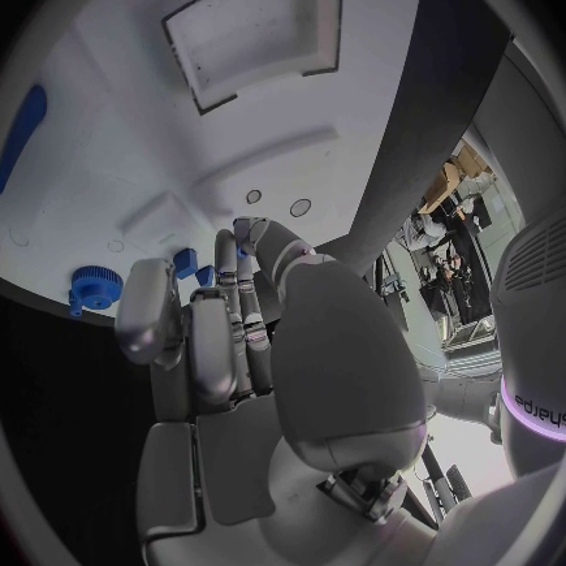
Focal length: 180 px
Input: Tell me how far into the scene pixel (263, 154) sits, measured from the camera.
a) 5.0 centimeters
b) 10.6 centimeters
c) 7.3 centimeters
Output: b
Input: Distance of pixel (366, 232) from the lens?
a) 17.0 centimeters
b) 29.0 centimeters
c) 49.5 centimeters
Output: b
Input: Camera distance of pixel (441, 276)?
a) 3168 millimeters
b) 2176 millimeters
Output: b
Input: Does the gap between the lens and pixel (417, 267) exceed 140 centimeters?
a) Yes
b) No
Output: a
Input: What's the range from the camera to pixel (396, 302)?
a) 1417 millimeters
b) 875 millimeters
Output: a
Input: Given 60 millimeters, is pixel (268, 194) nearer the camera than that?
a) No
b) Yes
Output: a
